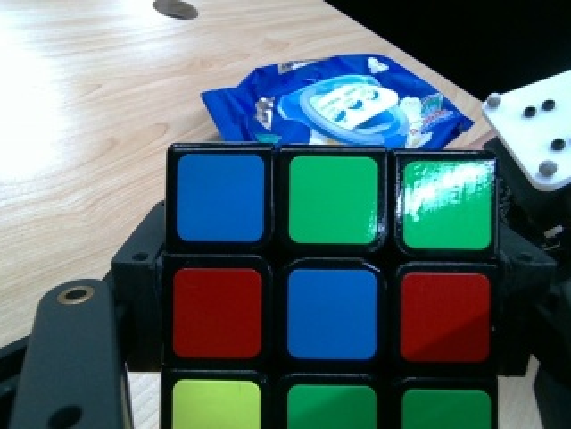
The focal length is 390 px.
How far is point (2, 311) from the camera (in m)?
0.18
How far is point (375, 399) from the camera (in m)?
0.07
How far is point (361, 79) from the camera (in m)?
0.33
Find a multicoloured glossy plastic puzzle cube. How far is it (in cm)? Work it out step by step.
Pixel: (331, 270)
Edge pixels: (163, 285), (495, 285)
Span in pixels = 495 - 163 = 332 px
True span ~ 6.3 cm
Distance from the camera = focal length * true span / span in pixels = 390 * 6.3 / 332 = 7.4 cm
